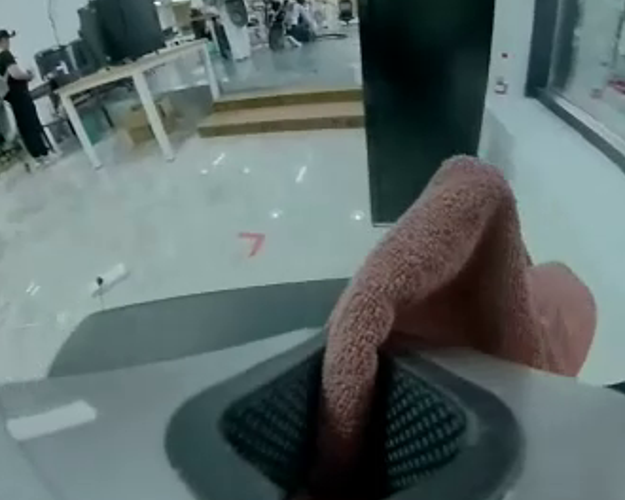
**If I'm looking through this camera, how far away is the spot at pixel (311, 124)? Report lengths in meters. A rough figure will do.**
Approx. 2.00m.

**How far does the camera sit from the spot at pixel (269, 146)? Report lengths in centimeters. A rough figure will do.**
Approx. 192cm.

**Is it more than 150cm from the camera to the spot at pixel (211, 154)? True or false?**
True.

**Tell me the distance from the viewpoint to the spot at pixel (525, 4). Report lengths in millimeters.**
Approx. 744mm.

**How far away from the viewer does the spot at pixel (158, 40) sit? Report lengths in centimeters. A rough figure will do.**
Approx. 168cm.

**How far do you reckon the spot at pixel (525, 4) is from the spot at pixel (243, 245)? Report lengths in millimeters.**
Approx. 1707mm.

